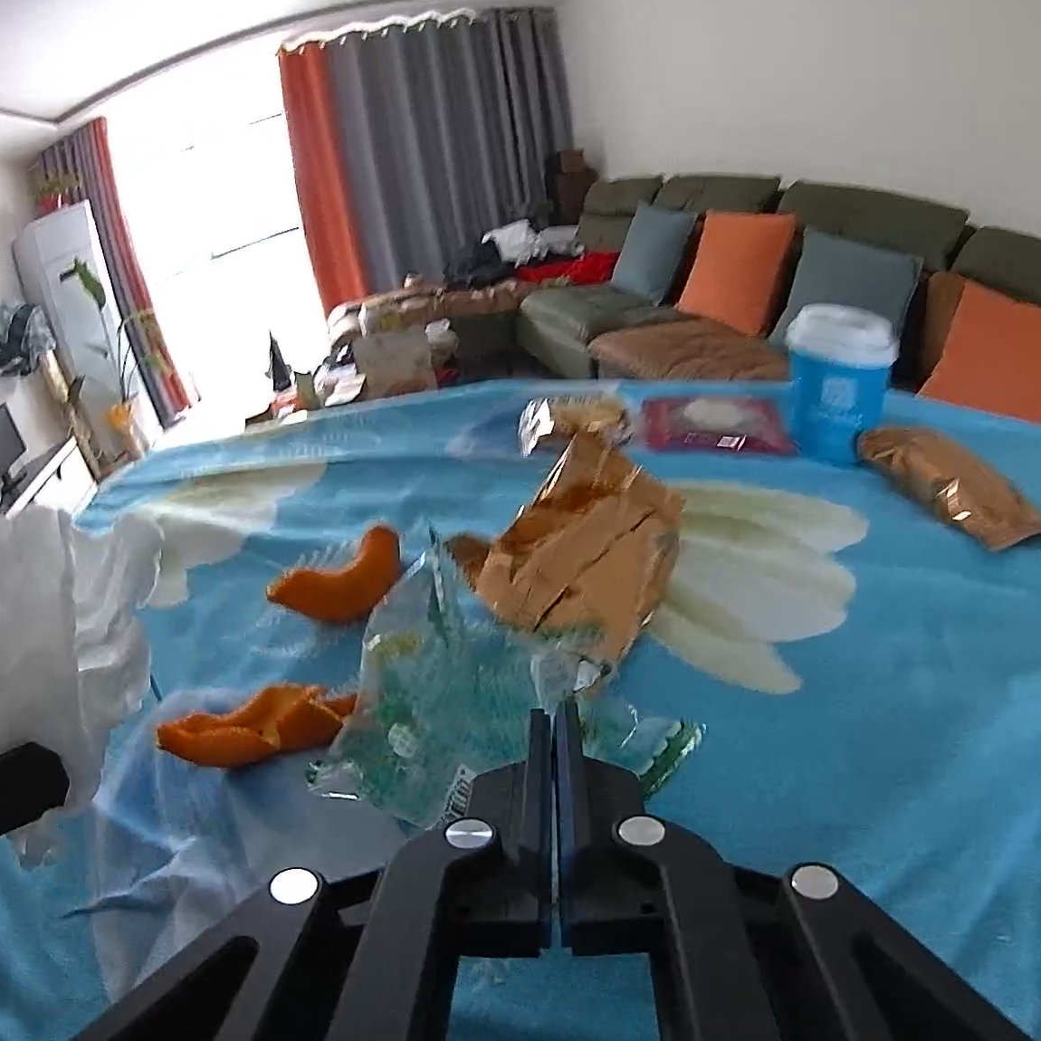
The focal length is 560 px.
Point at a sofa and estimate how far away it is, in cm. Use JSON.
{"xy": [860, 233], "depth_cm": 116.2}
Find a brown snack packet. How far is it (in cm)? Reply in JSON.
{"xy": [950, 487], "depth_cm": 21.3}
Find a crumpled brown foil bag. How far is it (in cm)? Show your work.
Pixel: (588, 550)
Opposite edges: (523, 507), (656, 606)
Apparent span = √((656 - 523)² + (606 - 507)²) = 166 px
Physical span ≈ 6.1 cm
Distance = focal length · physical span / apparent span = 560 · 6.1 / 166 = 20.6 cm
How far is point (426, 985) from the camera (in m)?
0.048
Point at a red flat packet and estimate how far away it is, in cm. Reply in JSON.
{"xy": [715, 424], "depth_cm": 29.7}
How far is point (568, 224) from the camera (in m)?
2.949
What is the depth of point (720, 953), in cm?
5.1
